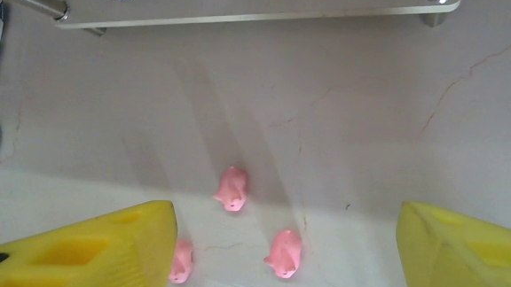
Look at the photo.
How far away from the viewer does the pink pig toy at (285,258) sit? (Unit: centimeters) No need to be exact. Return JSON.

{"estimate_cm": 34}

